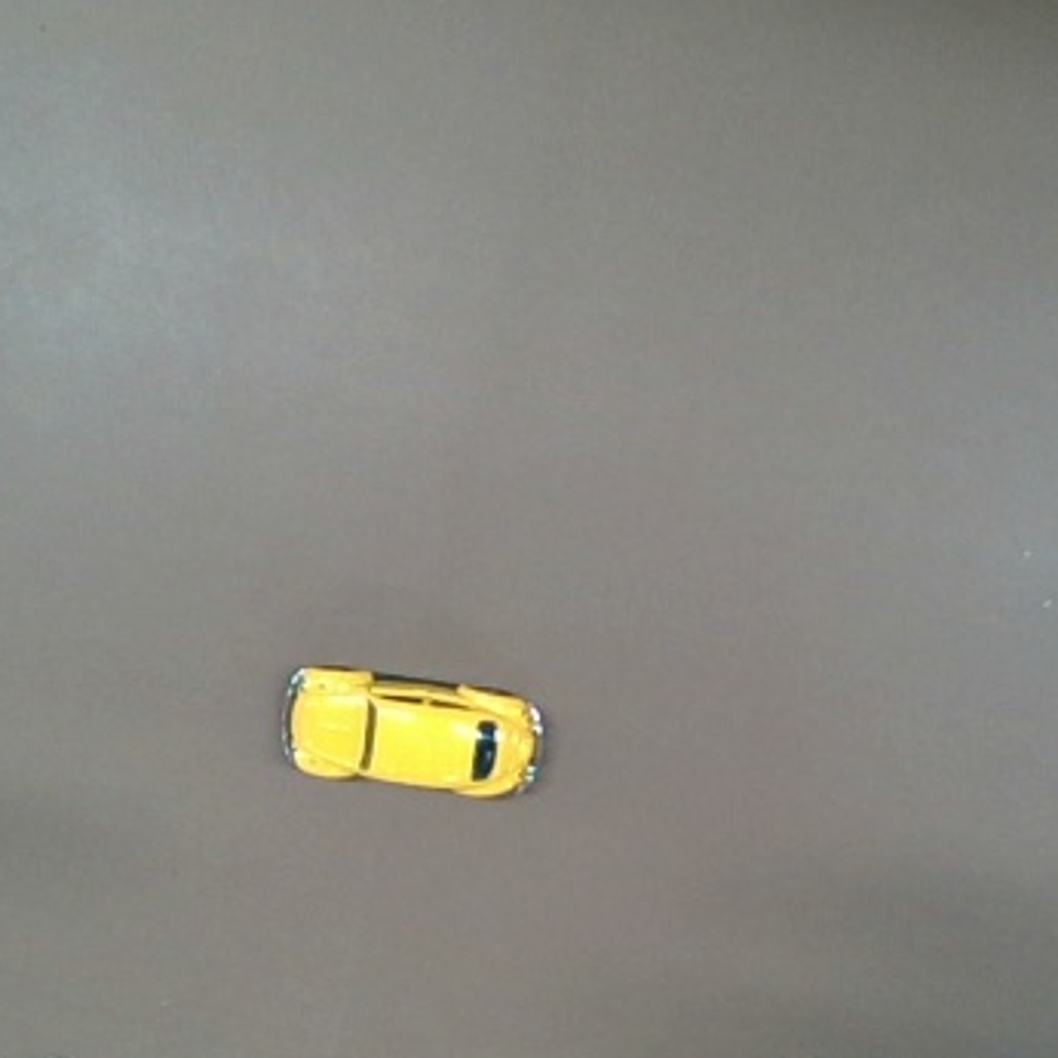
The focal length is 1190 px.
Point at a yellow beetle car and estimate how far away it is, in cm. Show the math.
Pixel: (360, 722)
Opposite edges: (286, 716), (542, 750)
Span in the image = sqrt((542 - 286)^2 + (750 - 716)^2) = 258 px
Actual span: about 11.2 cm
Depth = focal length * actual span / span in the image = 1190 * 11.2 / 258 = 51.7 cm
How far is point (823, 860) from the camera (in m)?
0.532
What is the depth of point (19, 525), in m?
0.534
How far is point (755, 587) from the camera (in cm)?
51.9
